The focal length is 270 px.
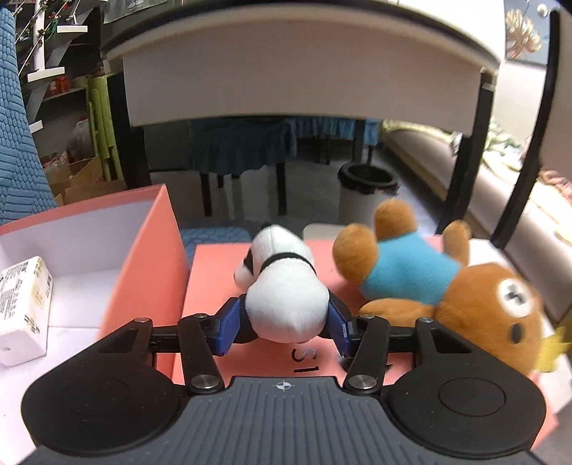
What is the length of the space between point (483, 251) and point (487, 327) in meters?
0.323

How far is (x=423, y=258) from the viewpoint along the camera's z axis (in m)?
0.199

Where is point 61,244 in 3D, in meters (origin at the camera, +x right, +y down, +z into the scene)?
(-0.300, 0.005, 0.269)

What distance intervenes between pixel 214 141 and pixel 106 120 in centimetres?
86.7

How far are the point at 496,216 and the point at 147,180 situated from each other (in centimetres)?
108.3

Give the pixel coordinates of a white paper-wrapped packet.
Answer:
[23,307]

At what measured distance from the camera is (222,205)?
135.8 centimetres

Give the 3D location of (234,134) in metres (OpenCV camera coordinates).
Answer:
(-0.200, -0.427, 1.013)

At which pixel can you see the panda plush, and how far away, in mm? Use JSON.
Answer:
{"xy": [286, 297], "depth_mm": 125}

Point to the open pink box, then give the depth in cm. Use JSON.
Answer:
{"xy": [150, 257], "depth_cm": 19.9}

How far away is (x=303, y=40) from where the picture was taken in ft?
1.069

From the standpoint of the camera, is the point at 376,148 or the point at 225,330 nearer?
the point at 225,330

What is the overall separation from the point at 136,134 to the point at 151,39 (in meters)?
0.222

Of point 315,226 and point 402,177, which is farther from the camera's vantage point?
point 402,177

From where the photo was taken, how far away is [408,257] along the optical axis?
20.3 cm

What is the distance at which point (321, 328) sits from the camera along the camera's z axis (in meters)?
0.129

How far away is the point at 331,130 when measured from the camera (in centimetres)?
169.1

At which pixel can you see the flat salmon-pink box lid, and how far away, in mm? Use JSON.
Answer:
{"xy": [211, 272], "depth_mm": 269}

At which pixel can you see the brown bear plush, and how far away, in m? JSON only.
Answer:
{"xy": [439, 285], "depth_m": 0.176}

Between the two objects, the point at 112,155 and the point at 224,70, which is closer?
the point at 224,70

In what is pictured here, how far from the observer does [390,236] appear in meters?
0.229

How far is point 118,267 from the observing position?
1.016 ft
